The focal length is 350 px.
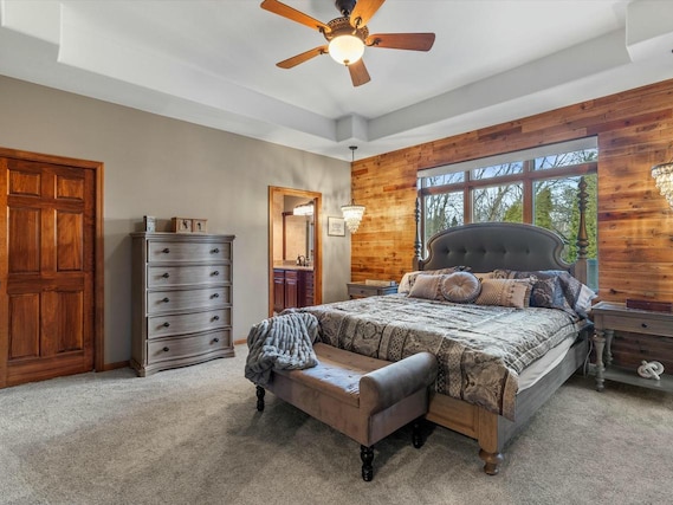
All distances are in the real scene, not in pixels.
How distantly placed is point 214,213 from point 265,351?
2563 mm

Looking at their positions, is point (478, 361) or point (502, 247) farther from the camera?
point (502, 247)

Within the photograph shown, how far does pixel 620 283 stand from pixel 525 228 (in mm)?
1028

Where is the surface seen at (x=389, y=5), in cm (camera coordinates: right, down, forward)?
(41, -191, 269)

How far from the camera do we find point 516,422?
213cm

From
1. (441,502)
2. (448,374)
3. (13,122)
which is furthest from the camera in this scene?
(13,122)

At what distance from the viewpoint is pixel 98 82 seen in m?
3.27

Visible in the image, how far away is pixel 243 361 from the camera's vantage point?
3.94m

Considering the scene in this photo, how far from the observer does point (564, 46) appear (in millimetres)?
3213

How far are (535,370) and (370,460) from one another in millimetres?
1228

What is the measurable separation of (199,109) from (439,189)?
10.9ft

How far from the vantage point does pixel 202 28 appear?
9.78ft

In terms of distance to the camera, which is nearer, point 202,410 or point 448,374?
point 448,374

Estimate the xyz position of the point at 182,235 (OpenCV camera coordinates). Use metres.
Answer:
(-1.62, -0.17, 3.70)

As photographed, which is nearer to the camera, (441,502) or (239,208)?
(441,502)

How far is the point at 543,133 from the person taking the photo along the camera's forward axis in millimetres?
3950

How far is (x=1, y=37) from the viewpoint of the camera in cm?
263

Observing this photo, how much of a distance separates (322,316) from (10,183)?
10.1ft

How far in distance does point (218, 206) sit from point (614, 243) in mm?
4464

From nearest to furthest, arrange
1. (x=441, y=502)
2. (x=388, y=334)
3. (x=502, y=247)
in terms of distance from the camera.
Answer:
(x=441, y=502)
(x=388, y=334)
(x=502, y=247)

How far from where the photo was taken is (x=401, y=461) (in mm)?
2040

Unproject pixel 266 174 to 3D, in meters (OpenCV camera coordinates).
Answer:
(-0.99, -1.11, 5.00)

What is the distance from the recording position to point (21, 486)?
187cm
